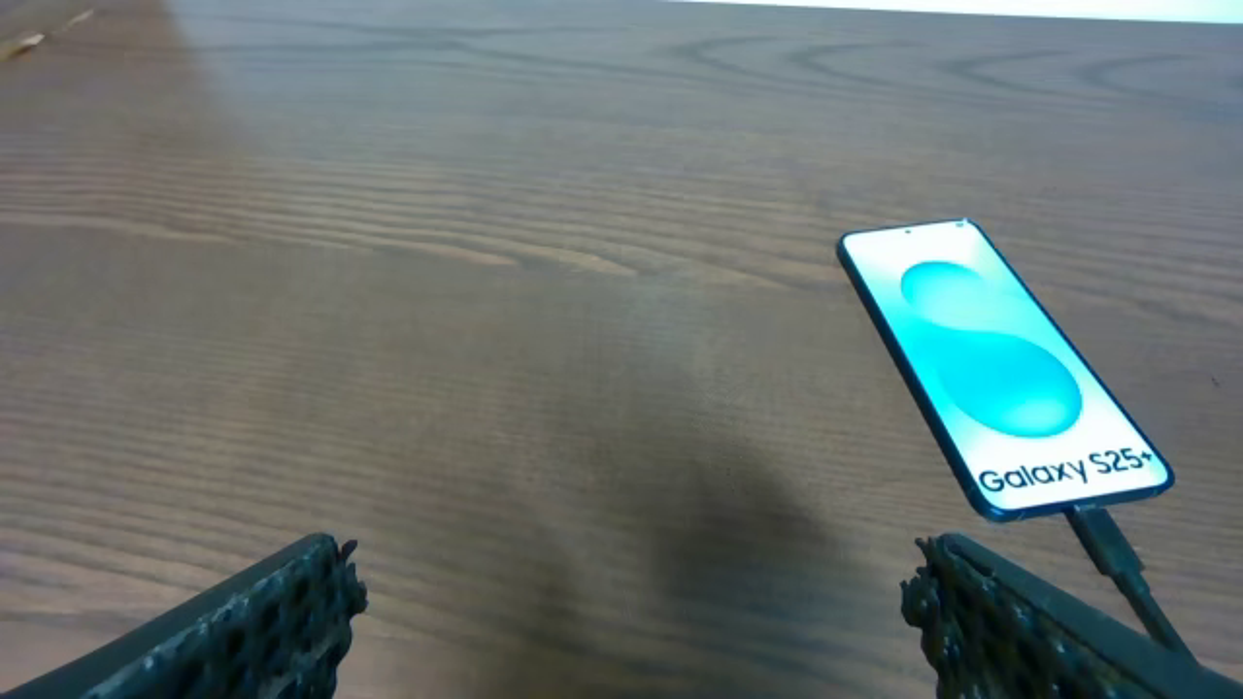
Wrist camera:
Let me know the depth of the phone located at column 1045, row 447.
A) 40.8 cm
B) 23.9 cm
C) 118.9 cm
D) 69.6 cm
B)
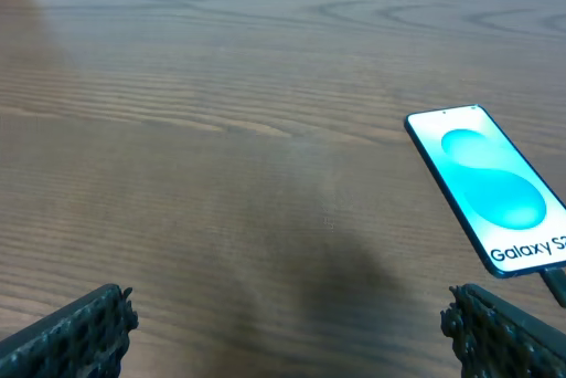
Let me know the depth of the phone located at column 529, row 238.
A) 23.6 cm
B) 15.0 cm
A)
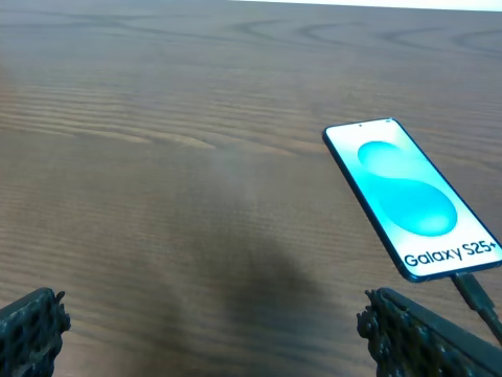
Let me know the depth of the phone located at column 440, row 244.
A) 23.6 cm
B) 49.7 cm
A)
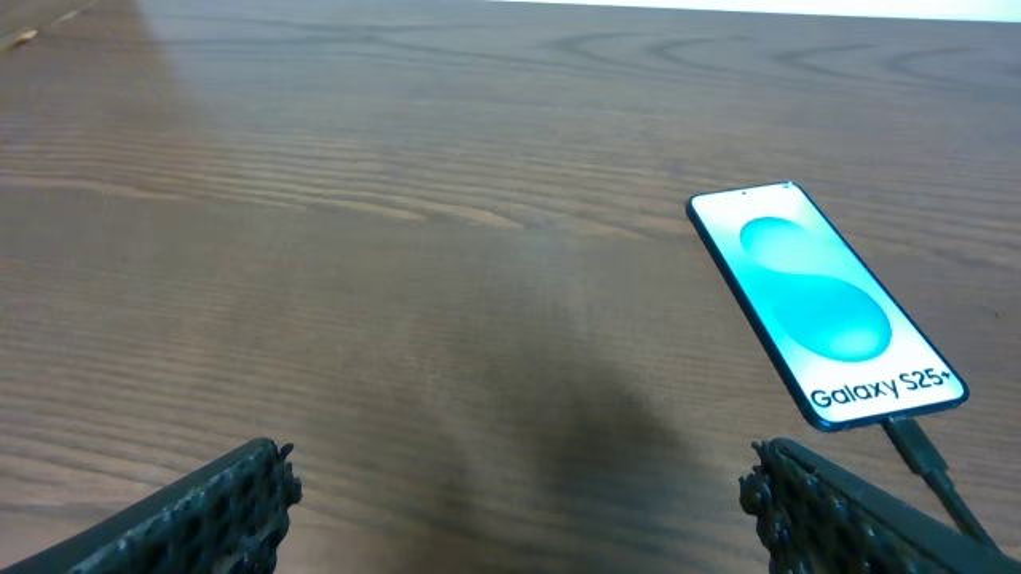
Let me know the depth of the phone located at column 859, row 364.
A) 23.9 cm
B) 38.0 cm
A)
